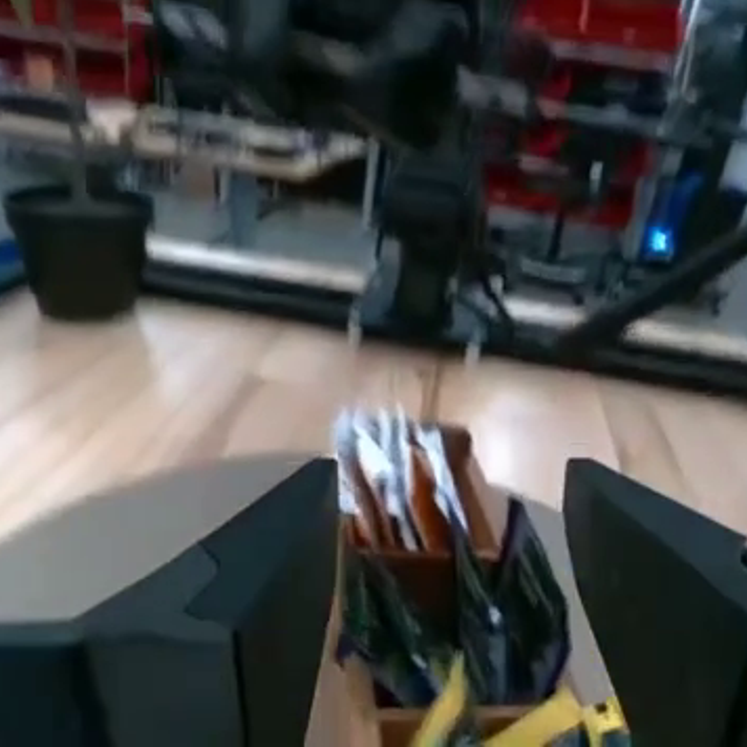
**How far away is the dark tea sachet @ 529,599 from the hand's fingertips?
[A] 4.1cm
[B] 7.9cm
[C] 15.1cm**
[C]

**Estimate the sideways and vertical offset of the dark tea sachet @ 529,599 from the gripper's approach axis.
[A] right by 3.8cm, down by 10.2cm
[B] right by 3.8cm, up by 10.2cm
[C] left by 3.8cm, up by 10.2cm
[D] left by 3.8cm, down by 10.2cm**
[A]

